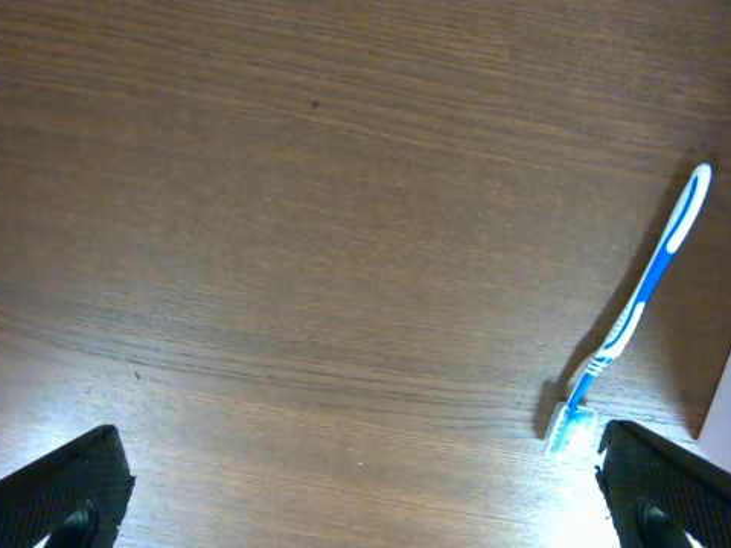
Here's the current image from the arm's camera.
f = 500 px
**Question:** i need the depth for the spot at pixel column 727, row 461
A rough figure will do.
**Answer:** 27 centimeters.

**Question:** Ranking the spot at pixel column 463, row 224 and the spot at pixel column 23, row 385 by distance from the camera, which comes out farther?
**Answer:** The spot at pixel column 23, row 385 is deeper.

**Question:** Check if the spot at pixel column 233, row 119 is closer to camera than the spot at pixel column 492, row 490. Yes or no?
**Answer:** yes

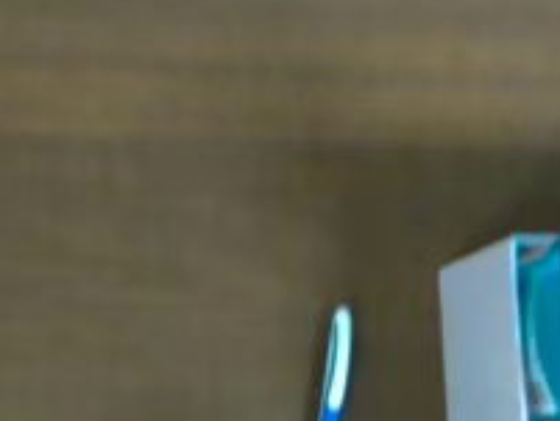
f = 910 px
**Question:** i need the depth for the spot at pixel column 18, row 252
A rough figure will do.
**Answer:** 45 centimeters.

